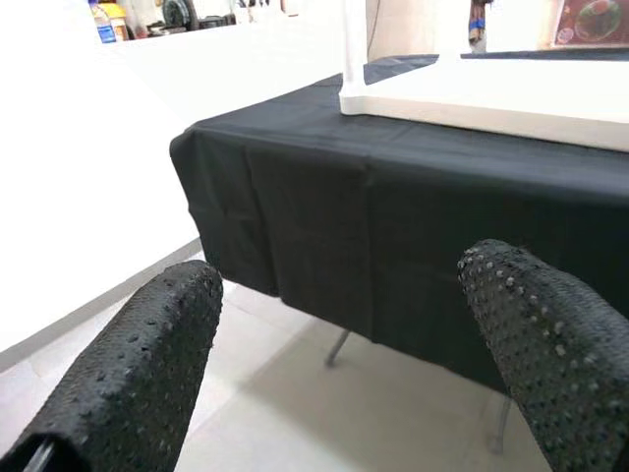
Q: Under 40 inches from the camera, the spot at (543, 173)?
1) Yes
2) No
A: 1)
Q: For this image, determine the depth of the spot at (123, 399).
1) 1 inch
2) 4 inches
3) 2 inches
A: 3)
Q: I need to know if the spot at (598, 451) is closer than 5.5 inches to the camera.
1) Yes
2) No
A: 1)
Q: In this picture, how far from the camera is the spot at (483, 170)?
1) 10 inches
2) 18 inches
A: 2)
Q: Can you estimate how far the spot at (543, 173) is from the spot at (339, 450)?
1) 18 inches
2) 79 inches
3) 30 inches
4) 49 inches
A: 3)
